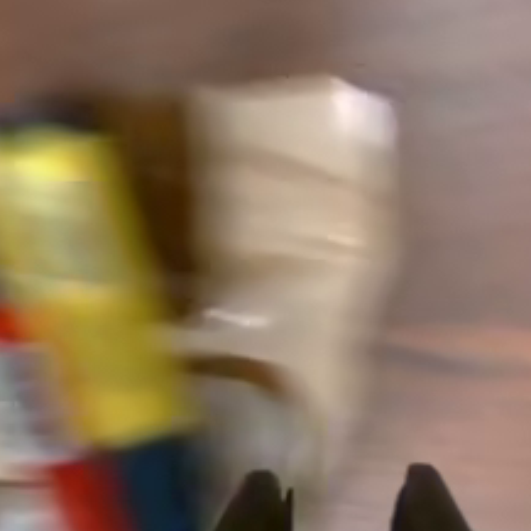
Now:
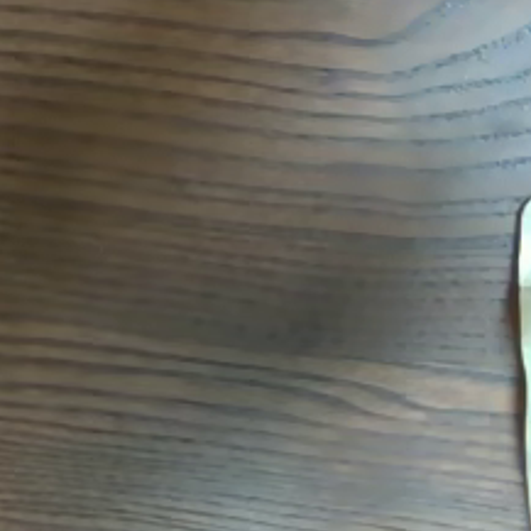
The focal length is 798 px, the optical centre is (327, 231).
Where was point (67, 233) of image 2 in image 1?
out of view
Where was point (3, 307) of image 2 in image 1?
out of view
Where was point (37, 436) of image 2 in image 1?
out of view
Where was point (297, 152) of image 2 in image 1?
out of view
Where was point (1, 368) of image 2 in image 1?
out of view
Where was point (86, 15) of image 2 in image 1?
out of view
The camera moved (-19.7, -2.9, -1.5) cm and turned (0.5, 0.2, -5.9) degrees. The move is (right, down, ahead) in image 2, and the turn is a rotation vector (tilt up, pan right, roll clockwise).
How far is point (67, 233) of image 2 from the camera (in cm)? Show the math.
Same point in image 1: out of view, so can't triangulate
Estimated depth ~ 24.5 cm
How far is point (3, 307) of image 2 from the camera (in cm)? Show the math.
Same point in image 1: out of view, so can't triangulate
Estimated depth ~ 25.0 cm
